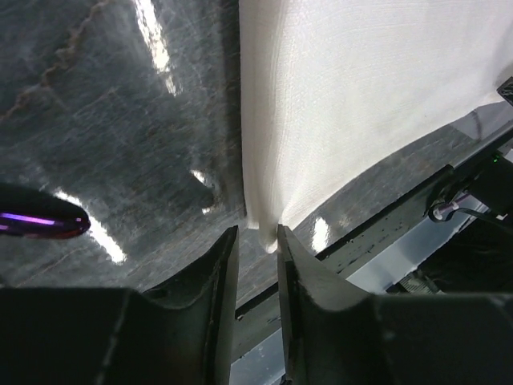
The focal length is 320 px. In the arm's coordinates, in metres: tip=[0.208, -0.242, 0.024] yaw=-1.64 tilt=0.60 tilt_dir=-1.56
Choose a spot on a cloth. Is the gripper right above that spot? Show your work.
Cloth: pixel (349, 79)
Where the gripper would land: (236, 208)
Error right in the picture ≈ 0.058 m
Error up in the picture ≈ 0.054 m
Picture right, in the arm's axes = (cos(yaw), sin(yaw)) = (cos(-1.64), sin(-1.64)) = (-0.069, -0.998)
Picture up, in the arm's axes = (-sin(yaw), cos(yaw)) = (0.998, -0.069)
Move = error right × picture right + error up × picture up = 0.058 × (-0.069, -0.998) + 0.054 × (0.998, -0.069) = (0.050, -0.062) m
Goal = tip + move = (0.208, -0.242) + (0.050, -0.062) = (0.258, -0.304) m
Distance to move = √(0.050² + (-0.062)²) = 0.080 m
Lined up (within 0.02 m)? 0.080 ≥ 0.02, so no
